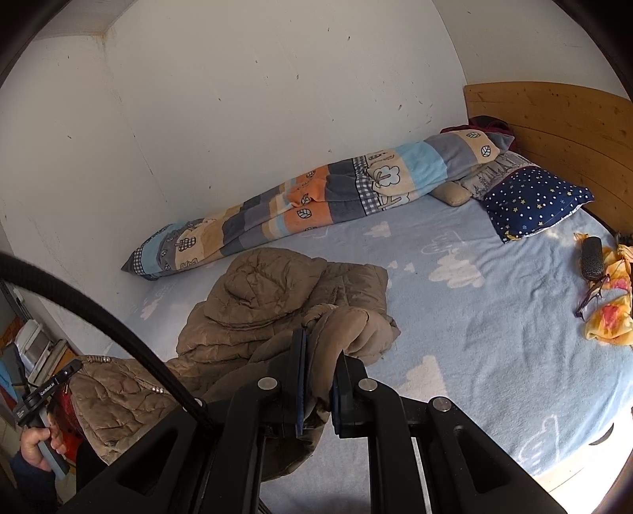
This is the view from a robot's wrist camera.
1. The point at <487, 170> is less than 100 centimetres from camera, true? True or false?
true
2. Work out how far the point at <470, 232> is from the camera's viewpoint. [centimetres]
55.3 centimetres, roughly.
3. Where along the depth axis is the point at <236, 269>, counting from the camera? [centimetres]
Maybe 56.6 centimetres.
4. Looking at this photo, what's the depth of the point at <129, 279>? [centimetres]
Looks like 101.1 centimetres.
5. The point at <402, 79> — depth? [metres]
It's about 0.877 metres away.
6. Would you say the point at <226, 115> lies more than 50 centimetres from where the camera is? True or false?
true
